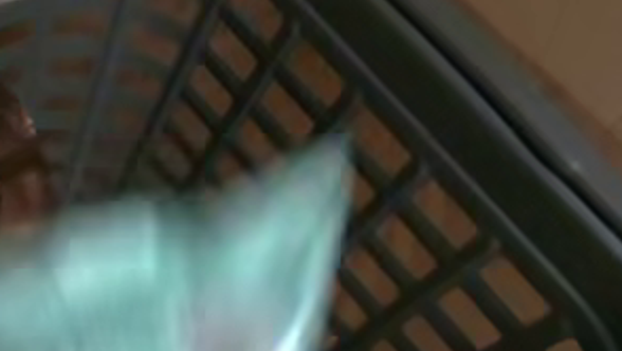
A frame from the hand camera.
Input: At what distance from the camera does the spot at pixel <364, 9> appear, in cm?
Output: 23.7
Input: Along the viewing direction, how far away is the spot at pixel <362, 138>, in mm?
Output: 252
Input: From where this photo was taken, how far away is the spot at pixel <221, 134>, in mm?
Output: 294
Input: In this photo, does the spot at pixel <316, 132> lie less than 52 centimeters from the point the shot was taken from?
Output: Yep.
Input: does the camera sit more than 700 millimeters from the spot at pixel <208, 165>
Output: Nope.
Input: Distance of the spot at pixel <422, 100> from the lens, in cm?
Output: 23.6
